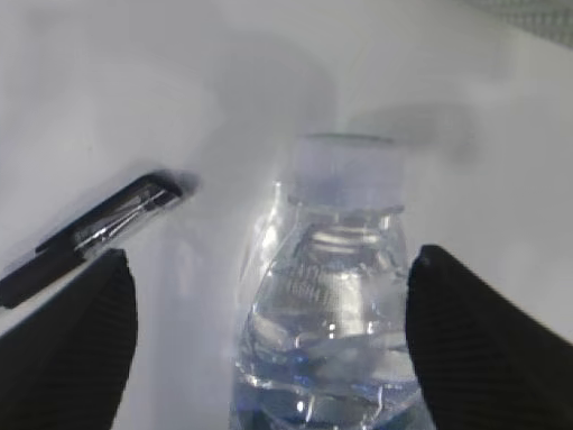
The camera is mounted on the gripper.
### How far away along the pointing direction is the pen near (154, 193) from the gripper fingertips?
6cm.

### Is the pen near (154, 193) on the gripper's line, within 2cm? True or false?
False.

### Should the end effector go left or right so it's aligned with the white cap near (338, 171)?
Right.

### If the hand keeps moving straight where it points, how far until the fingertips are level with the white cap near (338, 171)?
3cm.

